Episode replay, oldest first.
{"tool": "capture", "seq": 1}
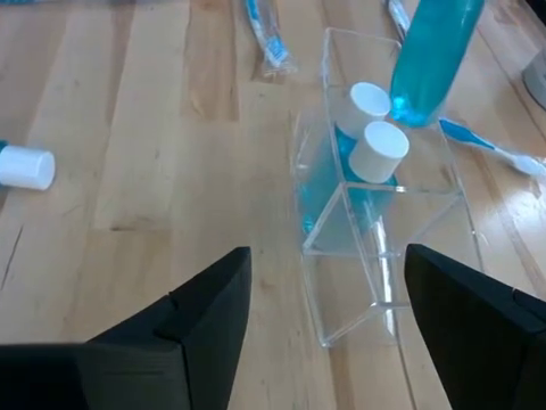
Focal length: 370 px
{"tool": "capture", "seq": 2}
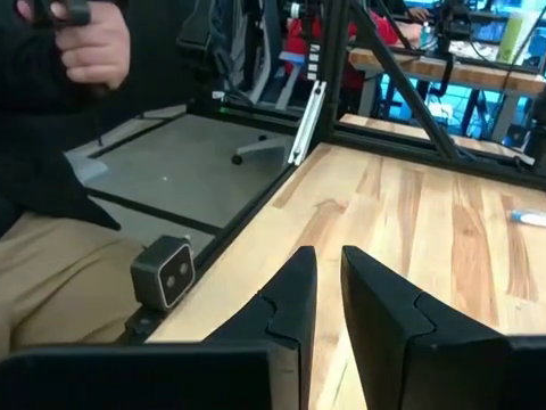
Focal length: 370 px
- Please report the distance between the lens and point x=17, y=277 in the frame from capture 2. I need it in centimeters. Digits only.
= 37
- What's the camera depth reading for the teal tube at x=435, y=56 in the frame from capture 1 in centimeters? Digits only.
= 16
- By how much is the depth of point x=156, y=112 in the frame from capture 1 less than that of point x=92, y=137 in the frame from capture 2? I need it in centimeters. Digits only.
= 227
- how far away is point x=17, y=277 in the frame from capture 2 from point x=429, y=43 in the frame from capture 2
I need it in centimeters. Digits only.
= 165
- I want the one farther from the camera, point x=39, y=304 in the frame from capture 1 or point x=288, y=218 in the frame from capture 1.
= point x=288, y=218 in the frame from capture 1
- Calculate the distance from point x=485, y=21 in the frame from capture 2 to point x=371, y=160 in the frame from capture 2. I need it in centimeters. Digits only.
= 136
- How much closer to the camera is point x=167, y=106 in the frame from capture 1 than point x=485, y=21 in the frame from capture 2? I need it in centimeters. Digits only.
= 122
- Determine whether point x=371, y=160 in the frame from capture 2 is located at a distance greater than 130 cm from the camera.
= no
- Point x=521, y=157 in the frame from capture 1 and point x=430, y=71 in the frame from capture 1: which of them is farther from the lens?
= point x=521, y=157 in the frame from capture 1
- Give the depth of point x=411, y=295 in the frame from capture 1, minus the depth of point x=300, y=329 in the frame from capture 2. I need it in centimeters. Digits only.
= 4
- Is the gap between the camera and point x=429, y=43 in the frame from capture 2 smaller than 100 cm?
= no
